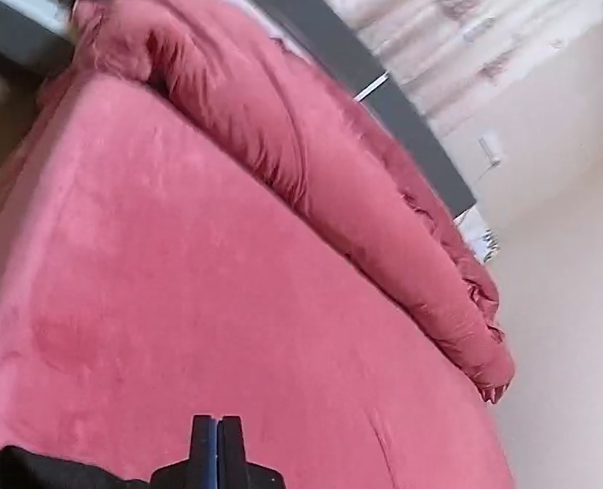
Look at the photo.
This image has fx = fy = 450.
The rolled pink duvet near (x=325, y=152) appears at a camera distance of 88.8 cm.
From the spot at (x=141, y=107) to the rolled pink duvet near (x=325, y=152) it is 37.0 cm.
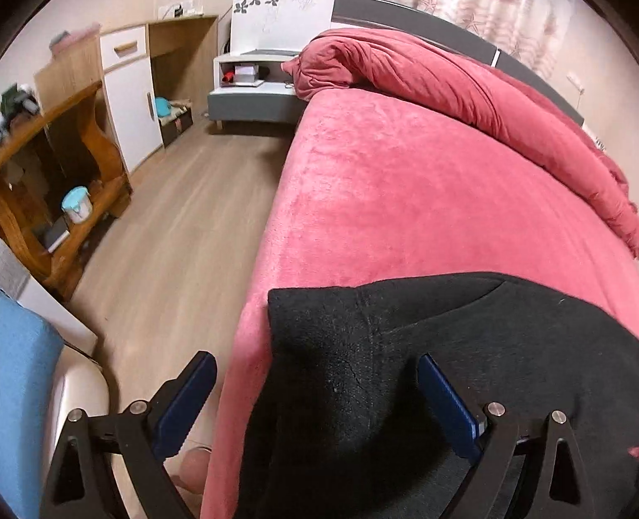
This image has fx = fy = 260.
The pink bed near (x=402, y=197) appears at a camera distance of 23.5 cm.
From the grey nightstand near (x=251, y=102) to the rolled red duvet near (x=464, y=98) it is 94.8 cm.
